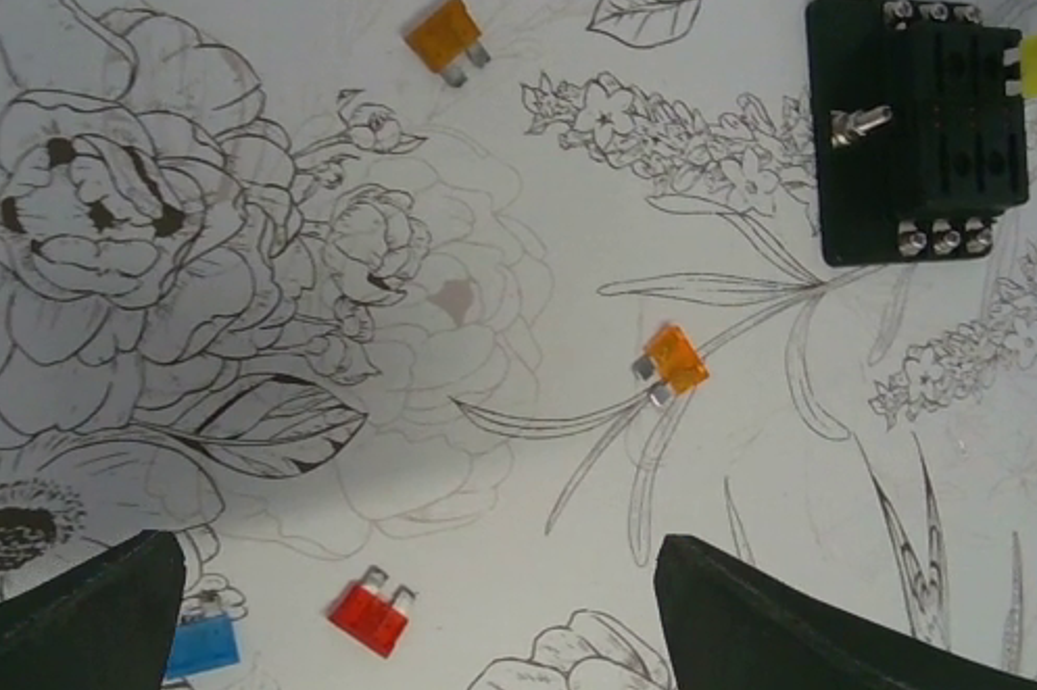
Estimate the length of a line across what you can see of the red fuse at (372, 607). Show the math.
Real size ~ 1.8 cm
Edge pixels: (349, 591), (404, 629)
Size in pixels = sqrt((404 - 349)**2 + (629 - 591)**2) = 67 px
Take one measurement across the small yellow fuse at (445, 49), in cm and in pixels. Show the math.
Real size ~ 1.8 cm
Edge pixels: (426, 66), (474, 26)
Size in pixels = sqrt((474 - 426)**2 + (66 - 26)**2) = 62 px
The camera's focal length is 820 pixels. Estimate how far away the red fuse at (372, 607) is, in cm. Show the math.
Distance = focal length * real size / size in pixels = 820 * 1.8 / 67 = 22.0 cm
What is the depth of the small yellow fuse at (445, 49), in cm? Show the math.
Distance = focal length * real size / size in pixels = 820 * 1.8 / 62 = 23.8 cm
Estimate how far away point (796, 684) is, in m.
0.093
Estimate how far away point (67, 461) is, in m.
0.198
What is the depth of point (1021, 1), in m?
0.289
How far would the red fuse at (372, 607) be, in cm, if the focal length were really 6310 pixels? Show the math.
Distance = focal length * real size / size in pixels = 6310 * 1.8 / 67 = 169.5 cm
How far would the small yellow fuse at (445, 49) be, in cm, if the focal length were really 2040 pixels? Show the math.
Distance = focal length * real size / size in pixels = 2040 * 1.8 / 62 = 59.2 cm
